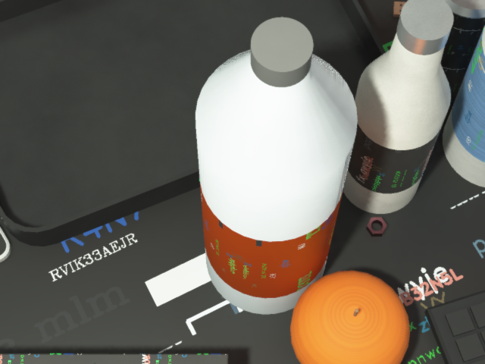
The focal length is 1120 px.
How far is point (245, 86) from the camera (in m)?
0.561
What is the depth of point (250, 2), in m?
0.902
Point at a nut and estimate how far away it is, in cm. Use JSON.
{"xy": [378, 221], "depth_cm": 82.9}
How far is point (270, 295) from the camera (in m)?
0.762
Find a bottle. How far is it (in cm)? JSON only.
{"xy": [272, 167], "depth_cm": 58.0}
